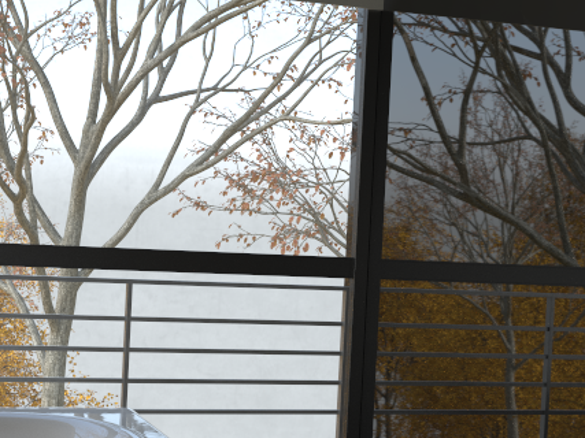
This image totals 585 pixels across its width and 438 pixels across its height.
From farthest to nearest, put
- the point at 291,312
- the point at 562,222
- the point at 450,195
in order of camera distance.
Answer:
the point at 291,312 > the point at 450,195 > the point at 562,222

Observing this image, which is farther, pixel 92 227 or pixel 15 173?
pixel 15 173

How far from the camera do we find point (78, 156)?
17.9m

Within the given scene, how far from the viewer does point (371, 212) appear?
213 inches

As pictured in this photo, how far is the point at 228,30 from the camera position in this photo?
7.40 metres

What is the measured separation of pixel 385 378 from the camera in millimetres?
5175

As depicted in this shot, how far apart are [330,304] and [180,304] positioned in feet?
3.28

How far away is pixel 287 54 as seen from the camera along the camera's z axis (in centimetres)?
754

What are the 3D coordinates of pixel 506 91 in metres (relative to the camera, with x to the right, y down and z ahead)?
(0.75, -0.45, 4.33)

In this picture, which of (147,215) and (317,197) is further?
(317,197)

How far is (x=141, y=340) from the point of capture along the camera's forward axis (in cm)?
678

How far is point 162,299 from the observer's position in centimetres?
686

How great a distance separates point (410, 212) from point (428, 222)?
0.18 meters

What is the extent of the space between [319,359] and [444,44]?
299cm

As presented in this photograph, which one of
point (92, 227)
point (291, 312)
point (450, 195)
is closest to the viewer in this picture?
point (450, 195)

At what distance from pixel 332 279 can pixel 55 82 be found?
6.71 feet

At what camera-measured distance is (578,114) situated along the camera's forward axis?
12.8 feet

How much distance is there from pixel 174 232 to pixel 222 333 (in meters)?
0.66

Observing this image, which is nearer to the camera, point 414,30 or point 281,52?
point 414,30

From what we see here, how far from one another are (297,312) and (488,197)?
3.01 meters

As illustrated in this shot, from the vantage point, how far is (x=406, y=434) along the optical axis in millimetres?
4956

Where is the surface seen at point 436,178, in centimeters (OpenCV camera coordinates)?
(56, -16, 482)

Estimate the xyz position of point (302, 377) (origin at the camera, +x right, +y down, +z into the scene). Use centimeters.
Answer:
(6, 96, 732)
